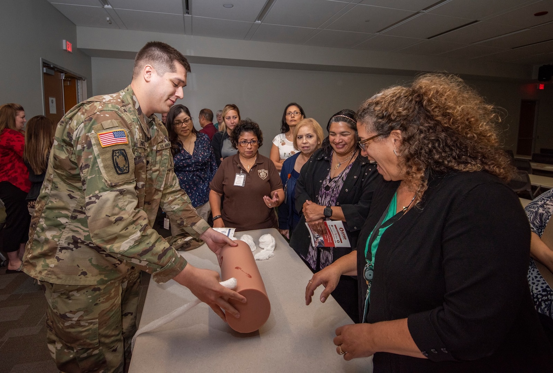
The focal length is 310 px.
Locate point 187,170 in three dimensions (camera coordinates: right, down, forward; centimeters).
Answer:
(-88, -16, 306)

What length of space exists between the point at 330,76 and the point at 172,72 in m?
7.12

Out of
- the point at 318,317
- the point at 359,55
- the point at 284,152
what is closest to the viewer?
the point at 318,317

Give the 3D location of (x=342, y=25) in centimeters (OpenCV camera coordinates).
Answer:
(112, -273, 520)

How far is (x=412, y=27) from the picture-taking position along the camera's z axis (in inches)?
209

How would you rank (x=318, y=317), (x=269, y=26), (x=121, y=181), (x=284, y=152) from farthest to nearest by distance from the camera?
(x=269, y=26) > (x=284, y=152) > (x=318, y=317) > (x=121, y=181)

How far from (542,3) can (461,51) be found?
2.65 meters

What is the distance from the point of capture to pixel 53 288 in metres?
1.10

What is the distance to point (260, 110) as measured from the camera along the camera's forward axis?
23.8 feet

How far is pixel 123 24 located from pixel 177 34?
0.95 metres

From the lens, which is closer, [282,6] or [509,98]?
[282,6]

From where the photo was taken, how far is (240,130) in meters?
2.57

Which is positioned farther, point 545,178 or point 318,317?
point 545,178

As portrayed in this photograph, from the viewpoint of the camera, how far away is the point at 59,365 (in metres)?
1.17

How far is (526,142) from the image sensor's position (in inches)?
411

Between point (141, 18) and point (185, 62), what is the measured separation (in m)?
4.60

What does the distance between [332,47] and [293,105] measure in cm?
373

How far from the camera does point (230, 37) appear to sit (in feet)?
19.6

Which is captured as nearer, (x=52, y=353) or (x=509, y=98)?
(x=52, y=353)

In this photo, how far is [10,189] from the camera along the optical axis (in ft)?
10.1

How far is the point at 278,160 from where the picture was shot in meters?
3.65

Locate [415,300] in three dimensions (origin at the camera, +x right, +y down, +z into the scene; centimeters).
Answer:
(37, 30, 81)

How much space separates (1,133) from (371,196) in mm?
3456
